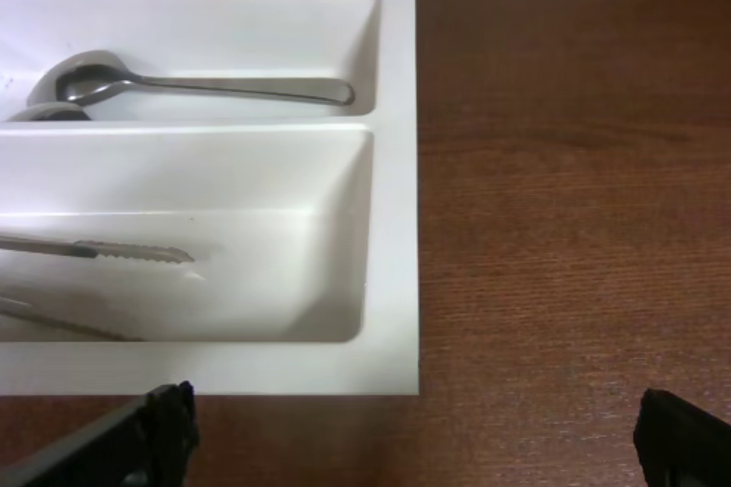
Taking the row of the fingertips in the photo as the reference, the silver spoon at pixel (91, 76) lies above it.
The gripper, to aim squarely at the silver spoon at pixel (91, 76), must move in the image up.
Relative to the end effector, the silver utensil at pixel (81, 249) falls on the left.
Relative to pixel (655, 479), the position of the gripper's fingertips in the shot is higher.
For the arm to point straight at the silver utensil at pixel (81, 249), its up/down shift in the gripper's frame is 1 inch down.
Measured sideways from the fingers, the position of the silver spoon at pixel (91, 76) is 7 inches left.
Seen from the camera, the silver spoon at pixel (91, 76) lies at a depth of 10 inches.
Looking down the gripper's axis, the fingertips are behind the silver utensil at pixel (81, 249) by 5 inches.
